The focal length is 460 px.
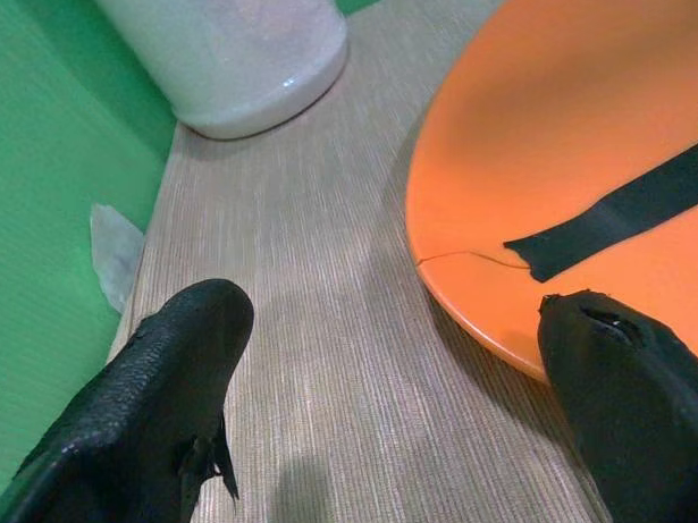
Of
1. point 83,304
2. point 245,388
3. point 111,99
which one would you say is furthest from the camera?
point 111,99

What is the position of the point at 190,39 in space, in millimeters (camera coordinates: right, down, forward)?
(-73, -102, 214)

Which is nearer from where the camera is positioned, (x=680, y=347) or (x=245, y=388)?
(x=680, y=347)

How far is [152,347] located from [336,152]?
0.162 meters

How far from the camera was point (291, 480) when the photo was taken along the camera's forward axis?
0.130 meters

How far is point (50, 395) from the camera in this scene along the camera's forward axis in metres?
0.159

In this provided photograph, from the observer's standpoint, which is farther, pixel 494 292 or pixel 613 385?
pixel 494 292

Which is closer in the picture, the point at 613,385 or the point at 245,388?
the point at 613,385

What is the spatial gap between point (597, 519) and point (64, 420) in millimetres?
103

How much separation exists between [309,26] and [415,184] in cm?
12.9

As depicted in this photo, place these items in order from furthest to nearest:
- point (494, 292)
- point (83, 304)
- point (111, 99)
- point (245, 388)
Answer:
point (111, 99) → point (83, 304) → point (245, 388) → point (494, 292)

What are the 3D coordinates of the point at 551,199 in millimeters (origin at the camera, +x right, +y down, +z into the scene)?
(66, -20, 150)

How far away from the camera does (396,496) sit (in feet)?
0.381

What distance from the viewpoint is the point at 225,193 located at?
0.230 metres

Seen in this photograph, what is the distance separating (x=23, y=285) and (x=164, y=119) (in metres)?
0.137

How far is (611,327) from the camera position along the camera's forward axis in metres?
0.077

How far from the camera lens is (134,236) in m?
0.211

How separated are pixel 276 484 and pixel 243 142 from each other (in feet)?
0.596

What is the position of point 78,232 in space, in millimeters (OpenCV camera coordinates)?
(-110, -12, 190)

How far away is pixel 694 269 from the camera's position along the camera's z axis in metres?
0.119

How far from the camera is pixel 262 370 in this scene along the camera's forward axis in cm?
15.6

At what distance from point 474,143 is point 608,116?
0.152 feet

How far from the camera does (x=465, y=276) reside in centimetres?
13.2
